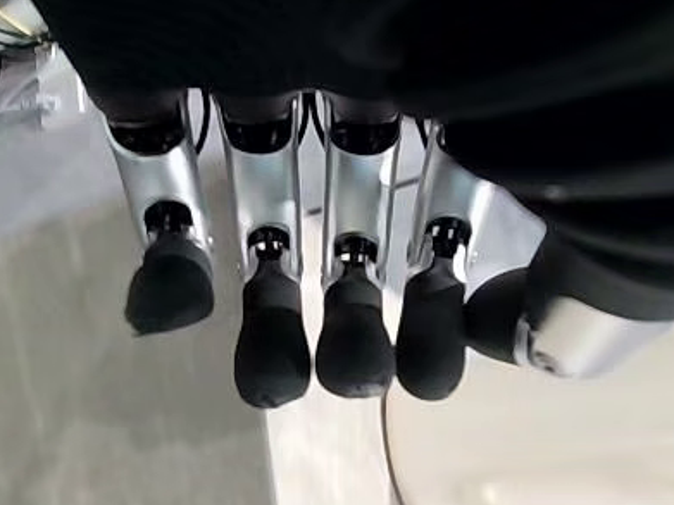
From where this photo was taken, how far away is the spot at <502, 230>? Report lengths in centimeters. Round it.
63cm
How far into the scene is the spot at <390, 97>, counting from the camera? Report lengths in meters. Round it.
0.08m
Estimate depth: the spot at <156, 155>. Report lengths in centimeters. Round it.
12cm
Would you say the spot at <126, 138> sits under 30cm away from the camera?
yep
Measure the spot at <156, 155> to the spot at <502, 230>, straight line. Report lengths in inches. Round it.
22in
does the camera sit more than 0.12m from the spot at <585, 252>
nope
